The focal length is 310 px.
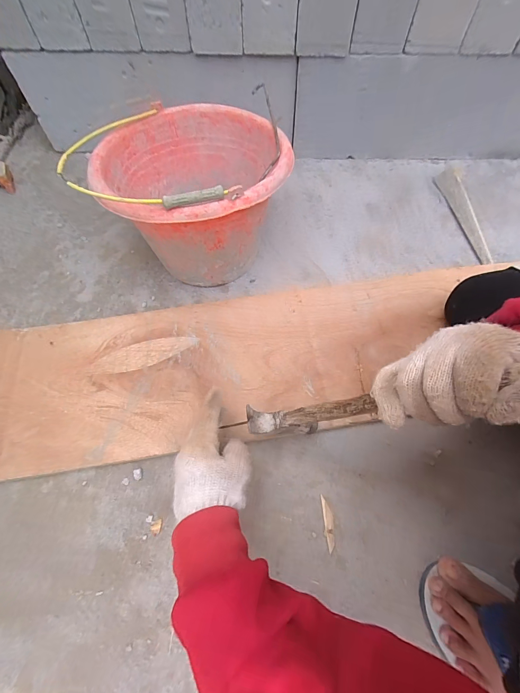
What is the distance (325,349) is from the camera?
1.615ft

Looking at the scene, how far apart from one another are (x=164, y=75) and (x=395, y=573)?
955 millimetres

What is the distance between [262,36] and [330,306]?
52.0 centimetres

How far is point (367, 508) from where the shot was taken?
1.341 ft

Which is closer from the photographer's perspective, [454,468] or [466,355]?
[466,355]

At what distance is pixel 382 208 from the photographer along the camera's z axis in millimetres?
677

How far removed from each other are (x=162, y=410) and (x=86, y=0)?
73.7 centimetres

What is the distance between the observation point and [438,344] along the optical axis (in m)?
0.244

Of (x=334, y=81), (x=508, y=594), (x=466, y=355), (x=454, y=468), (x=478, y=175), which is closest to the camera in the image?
(x=466, y=355)

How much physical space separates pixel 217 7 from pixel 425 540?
2.944 feet

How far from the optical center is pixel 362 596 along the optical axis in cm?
36.3

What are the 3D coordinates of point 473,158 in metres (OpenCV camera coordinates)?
(0.512, -0.450, 0.750)

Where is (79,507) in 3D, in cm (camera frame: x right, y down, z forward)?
(-23.8, 21.2, 41.4)

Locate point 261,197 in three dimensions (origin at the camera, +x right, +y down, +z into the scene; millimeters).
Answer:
(2, -197, 412)

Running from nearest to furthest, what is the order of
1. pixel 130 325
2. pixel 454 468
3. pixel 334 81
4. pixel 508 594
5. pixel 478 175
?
1. pixel 508 594
2. pixel 454 468
3. pixel 130 325
4. pixel 334 81
5. pixel 478 175

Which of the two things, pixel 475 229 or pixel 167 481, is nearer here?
pixel 167 481

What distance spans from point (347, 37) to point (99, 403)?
75.6 cm

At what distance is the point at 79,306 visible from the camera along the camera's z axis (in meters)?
0.570

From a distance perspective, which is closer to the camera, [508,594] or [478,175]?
[508,594]

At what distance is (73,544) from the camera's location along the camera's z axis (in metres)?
0.392

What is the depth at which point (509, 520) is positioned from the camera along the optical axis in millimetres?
392

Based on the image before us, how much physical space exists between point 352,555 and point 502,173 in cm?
88.2

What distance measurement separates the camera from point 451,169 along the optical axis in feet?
2.379
